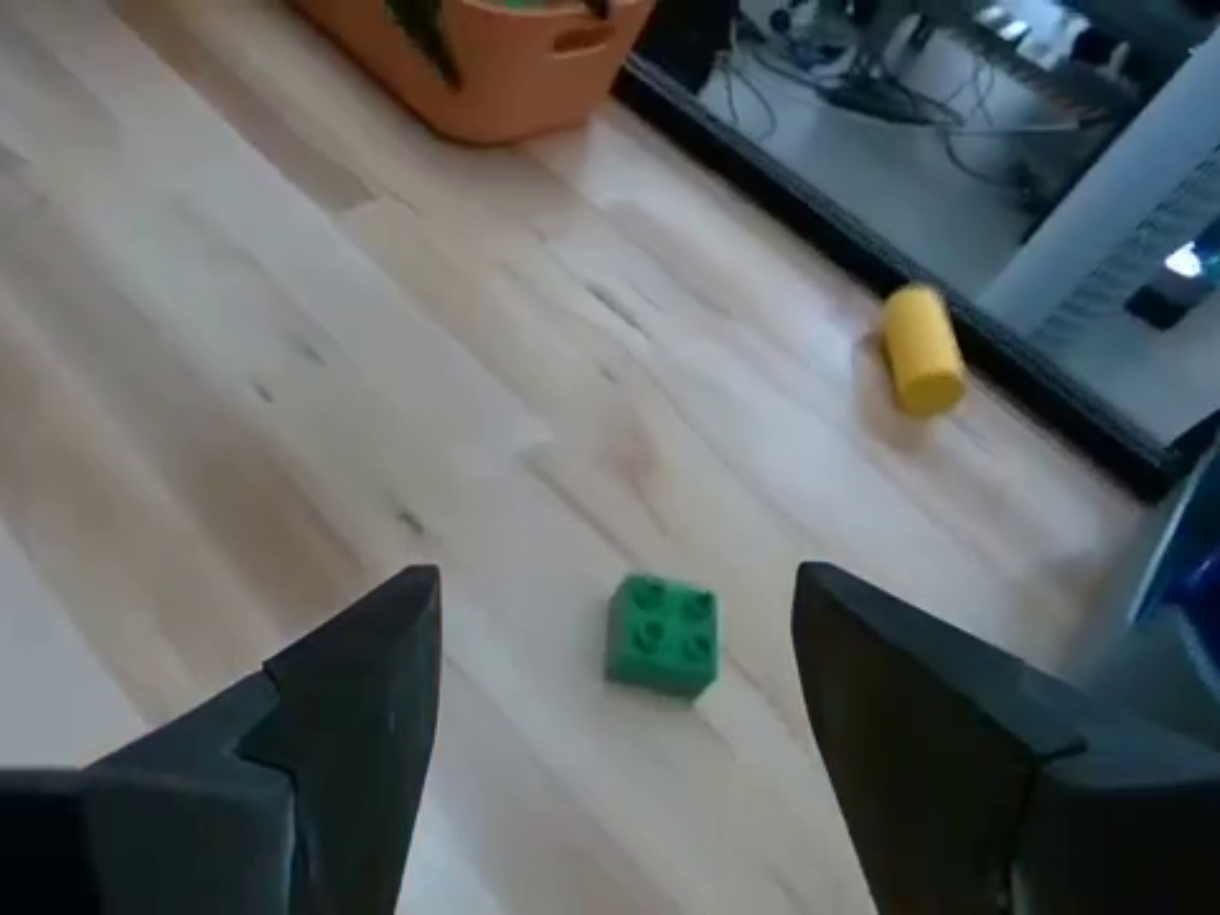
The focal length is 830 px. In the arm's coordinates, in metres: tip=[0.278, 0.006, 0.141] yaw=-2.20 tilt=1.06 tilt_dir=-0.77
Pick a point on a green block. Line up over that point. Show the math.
Green block: pixel (664, 634)
Spot straight below the gripper: (447, 868)
Offset right in the picture ≈ 0.061 m
Offset up in the picture ≈ 0.067 m
Picture right, in the arm's axes = (cos(yaw), sin(yaw)) = (cos(-2.20), sin(-2.20)) = (-0.589, -0.808)
Picture up, in the arm's axes = (-sin(yaw), cos(yaw)) = (0.808, -0.589)
Move = offset right × picture right + offset up × picture up = 0.061 × (-0.589, -0.808) + 0.067 × (0.808, -0.589) = (0.018, -0.089) m
Goal = tip + move = (0.278, 0.006) + (0.018, -0.089) = (0.296, -0.083) m
Distance to move = √(0.018² + (-0.089)²) = 0.091 m
Lined up before the move (within 0.02 m)? 0.091 ≥ 0.02, so no
